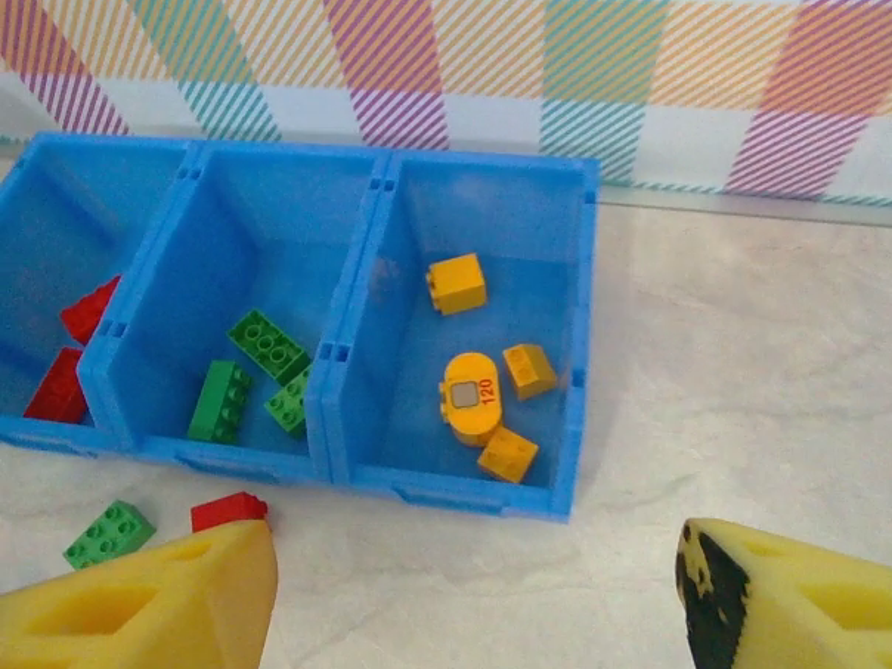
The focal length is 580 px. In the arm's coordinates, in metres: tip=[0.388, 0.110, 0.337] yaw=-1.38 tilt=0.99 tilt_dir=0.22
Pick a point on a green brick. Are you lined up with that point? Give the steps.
Green brick: pixel (268, 344)
Spot straight below the gripper: (498, 642)
Offset right in the picture ≈ -0.180 m
Offset up in the picture ≈ 0.214 m
Picture right, in the arm's axes = (cos(yaw), sin(yaw)) = (cos(-1.38), sin(-1.38)) = (0.190, -0.982)
Picture up, in the arm's axes = (-sin(yaw), cos(yaw)) = (0.982, 0.190)
Move = offset right × picture right + offset up × picture up = -0.180 × (0.190, -0.982) + 0.214 × (0.982, 0.190) = (0.176, 0.217) m
Goal = tip + move = (0.388, 0.110) + (0.176, 0.217) = (0.564, 0.327) m
Length of the move = √(0.176² + 0.217²) = 0.279 m
Lined up (within 0.02 m)? 0.279 ≥ 0.02, so no
